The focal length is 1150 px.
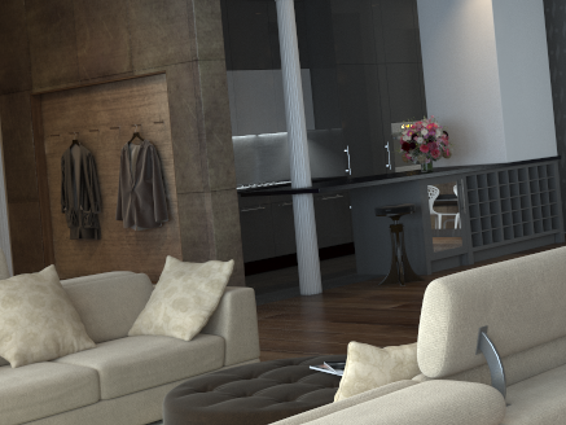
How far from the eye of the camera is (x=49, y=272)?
6077 mm

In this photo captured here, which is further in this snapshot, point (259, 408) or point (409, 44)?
point (409, 44)

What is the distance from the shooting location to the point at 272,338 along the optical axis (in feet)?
26.5

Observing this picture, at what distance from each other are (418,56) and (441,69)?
2.14m

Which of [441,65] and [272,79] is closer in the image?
[441,65]

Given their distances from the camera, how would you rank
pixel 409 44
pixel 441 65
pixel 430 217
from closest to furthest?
1. pixel 430 217
2. pixel 441 65
3. pixel 409 44

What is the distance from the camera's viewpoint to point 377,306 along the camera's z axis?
29.7 feet

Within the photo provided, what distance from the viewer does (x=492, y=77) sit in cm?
1150

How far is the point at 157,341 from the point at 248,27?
7247mm

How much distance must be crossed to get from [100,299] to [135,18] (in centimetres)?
366

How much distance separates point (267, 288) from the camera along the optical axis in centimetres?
1095

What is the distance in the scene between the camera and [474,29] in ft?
38.0

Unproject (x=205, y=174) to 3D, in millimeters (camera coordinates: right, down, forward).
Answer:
(-588, -296, 8874)

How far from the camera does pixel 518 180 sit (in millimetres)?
11883

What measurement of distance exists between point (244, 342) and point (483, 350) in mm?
3198

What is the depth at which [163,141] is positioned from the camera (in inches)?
369

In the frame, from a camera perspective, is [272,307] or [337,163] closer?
[272,307]

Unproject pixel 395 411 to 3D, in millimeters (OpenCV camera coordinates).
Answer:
(259, 453, 2656)

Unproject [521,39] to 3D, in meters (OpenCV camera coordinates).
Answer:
(2.48, -1.80, 11.73)

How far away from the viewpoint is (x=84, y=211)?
397 inches

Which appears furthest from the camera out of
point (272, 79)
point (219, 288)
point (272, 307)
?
point (272, 79)

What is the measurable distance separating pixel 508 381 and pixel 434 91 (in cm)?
903

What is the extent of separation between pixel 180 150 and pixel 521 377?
19.7 ft
